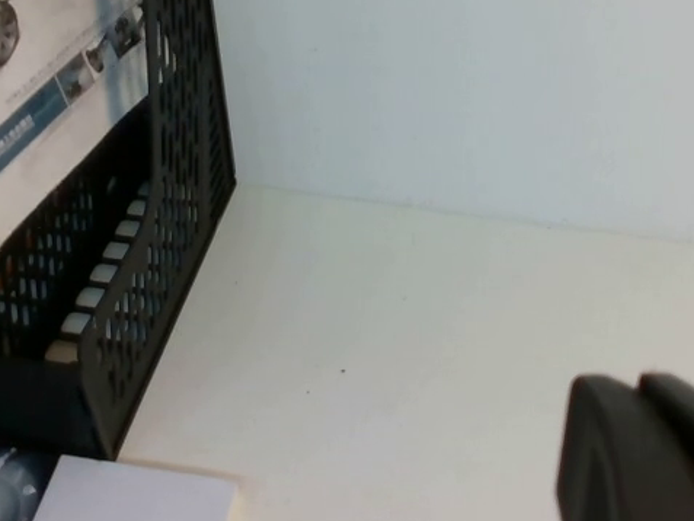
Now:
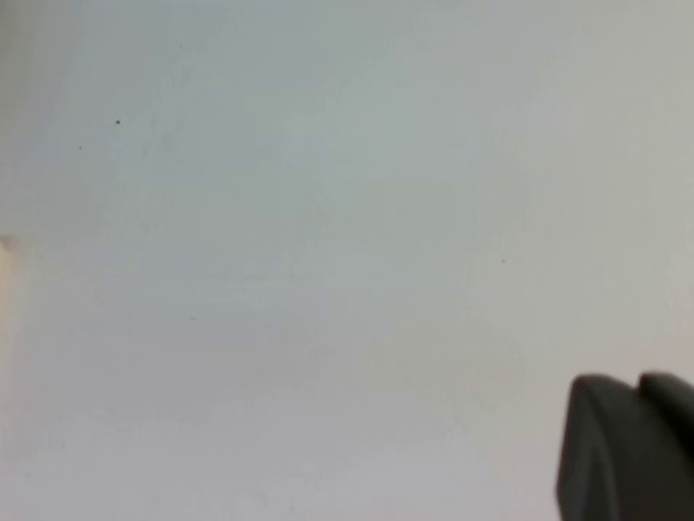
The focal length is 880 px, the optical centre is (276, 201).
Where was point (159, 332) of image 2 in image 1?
out of view
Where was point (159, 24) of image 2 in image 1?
[384, 267]
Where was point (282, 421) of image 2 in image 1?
out of view
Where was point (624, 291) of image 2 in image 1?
out of view
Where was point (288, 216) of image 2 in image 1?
[508, 507]
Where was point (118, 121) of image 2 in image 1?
[345, 367]
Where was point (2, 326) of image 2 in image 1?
out of view
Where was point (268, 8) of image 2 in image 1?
[489, 267]
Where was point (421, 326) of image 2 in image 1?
out of view
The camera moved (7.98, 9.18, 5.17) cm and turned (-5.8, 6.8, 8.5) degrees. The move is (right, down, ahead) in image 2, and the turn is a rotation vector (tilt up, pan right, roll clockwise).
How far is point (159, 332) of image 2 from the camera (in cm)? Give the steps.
Same point in image 1: out of view, so can't triangulate
Estimated depth ≈ 41.3 cm
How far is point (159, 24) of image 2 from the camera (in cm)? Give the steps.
Same point in image 1: (384, 267)
Lens distortion: small
With the camera's turn undone = (384, 267) rotated by (5.8, -6.8, -8.5) degrees = (281, 169)
Disparity in y = 169 - 24 = 145 px
Pixels from centre = 169 - 201 = -32 px
Depth = (focal length · move down - pixels from centre · move ahead) / disparity = (880 · 9.18 - (-32) · 5.17) / 145 = (8078.4 - (-165.44)) / 145 = 8243.84 / 145 = 56.9 cm
